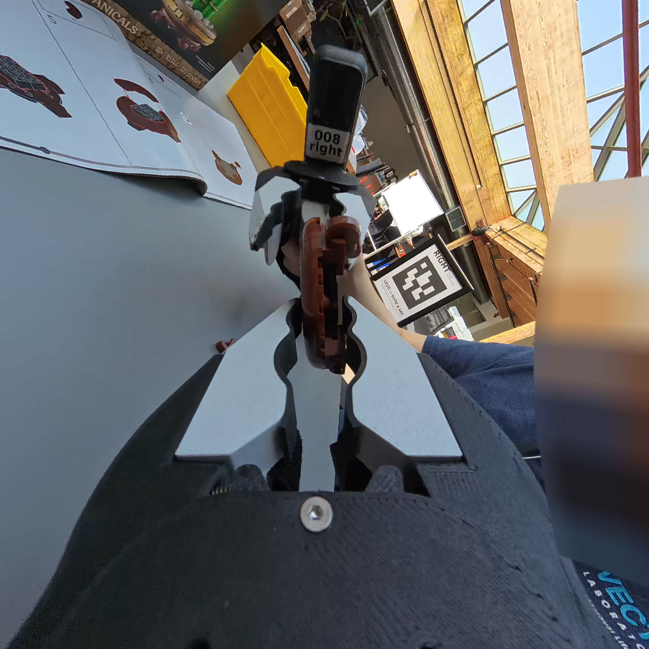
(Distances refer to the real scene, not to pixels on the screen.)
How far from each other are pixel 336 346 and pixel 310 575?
0.279ft

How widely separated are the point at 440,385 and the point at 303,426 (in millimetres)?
249

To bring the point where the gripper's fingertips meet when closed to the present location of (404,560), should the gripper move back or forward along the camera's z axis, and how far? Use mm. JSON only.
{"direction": "back", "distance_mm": 108}

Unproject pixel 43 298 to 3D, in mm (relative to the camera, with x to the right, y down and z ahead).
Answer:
(-152, -14, 147)

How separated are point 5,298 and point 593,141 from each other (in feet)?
24.942

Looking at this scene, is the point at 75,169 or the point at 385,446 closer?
the point at 385,446

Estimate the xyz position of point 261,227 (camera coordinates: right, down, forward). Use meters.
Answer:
(-0.039, -0.060, 0.169)

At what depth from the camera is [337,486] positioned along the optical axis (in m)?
0.334

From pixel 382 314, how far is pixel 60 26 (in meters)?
0.429

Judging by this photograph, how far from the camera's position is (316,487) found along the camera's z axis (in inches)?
11.09

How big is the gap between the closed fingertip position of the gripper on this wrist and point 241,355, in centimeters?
6.9

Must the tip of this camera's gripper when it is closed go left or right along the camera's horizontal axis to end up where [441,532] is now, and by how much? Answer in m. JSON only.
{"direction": "right", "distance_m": 0.021}

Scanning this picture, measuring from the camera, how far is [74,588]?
0.045 m

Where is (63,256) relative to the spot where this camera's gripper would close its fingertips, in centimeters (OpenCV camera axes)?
(-15.7, -2.7, 1.1)

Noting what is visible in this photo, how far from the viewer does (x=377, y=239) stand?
13.912ft

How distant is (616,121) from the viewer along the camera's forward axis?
4446mm

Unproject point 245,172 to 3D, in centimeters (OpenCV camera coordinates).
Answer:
(-12.9, -24.8, 44.4)

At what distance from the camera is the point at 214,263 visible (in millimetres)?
285

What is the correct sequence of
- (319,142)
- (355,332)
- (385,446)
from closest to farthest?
1. (385,446)
2. (355,332)
3. (319,142)

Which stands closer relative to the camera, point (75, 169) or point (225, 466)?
point (225, 466)

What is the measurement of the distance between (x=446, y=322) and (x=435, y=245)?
2049 millimetres

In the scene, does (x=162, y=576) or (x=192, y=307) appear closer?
(x=162, y=576)

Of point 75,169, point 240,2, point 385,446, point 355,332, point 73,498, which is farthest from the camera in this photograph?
point 240,2

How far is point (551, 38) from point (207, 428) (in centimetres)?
508.3

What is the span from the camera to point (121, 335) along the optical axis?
0.175 m

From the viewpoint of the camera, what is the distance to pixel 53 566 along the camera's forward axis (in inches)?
4.46

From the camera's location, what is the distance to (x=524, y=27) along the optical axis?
3.016m
